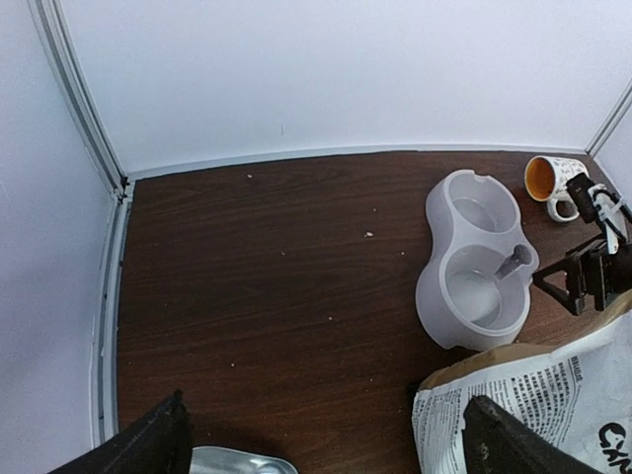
A string stretched from pixel column 82, row 361 to pixel column 546, row 118 would measure 99.7 cm.
Between pixel column 517, row 262 and pixel column 547, row 200, the one lying at greater depth is pixel column 547, row 200.
The z-distance from the camera to pixel column 182, row 337 is 36.9 cm.
The Euclidean distance from pixel column 321, row 350 to pixel column 517, row 262 measures 29.9 cm.
